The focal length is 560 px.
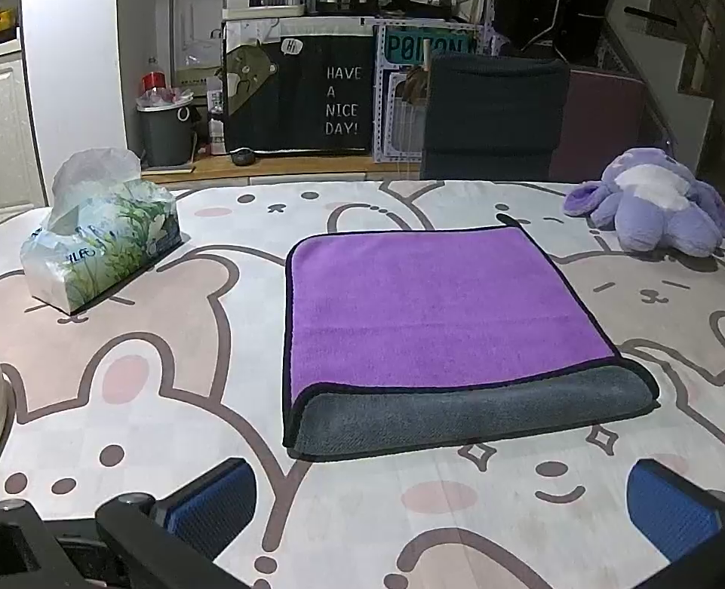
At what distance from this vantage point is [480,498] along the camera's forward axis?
354mm

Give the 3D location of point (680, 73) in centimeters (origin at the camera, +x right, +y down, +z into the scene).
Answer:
(139.1, -103.6, 211.6)

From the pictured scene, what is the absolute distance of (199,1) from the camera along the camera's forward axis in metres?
2.26

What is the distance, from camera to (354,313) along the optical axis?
20.72 inches

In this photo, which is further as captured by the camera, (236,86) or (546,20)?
(236,86)

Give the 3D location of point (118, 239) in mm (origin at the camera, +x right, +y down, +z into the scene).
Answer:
(-255, -59, 548)

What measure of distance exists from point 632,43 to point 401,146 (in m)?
1.10

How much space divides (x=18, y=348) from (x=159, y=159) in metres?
1.95

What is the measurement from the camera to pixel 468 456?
38.5 centimetres

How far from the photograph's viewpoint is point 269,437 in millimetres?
401

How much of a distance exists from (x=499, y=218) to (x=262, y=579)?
21.52 inches

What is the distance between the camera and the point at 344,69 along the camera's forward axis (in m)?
2.15

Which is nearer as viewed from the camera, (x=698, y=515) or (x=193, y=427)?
(x=698, y=515)

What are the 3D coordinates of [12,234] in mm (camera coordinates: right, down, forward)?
(-500, -92, 686)

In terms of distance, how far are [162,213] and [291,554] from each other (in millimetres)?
422

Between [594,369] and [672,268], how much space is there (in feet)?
0.92

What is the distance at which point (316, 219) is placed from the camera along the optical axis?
27.62 inches

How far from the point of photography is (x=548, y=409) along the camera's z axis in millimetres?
406

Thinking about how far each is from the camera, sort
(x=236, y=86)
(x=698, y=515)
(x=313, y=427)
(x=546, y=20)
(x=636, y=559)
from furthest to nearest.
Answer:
(x=236, y=86)
(x=546, y=20)
(x=313, y=427)
(x=636, y=559)
(x=698, y=515)

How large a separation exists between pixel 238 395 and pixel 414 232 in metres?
0.32

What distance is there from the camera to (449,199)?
0.76 metres

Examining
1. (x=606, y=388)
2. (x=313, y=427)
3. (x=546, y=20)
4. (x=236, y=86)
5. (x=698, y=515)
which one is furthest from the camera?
(x=236, y=86)

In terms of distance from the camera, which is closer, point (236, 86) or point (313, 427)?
point (313, 427)
